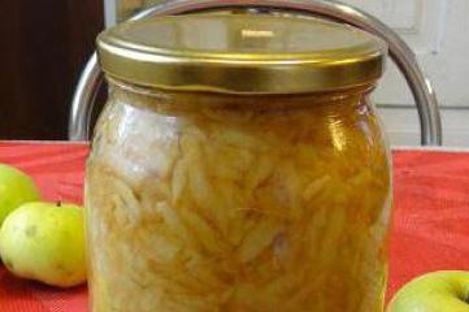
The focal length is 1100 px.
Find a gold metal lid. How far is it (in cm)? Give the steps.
Location: (239, 55)
Opposite edges: (99, 50), (382, 57)
Size in the image = sqrt((382 - 99)^2 + (57 - 50)^2) = 283 px
Real size: about 8.2 cm
Distance from the camera = focal length * real size / size in the image = 1100 * 8.2 / 283 = 31.9 cm
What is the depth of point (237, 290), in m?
0.330
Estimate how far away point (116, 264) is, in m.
0.342
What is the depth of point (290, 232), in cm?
32.5
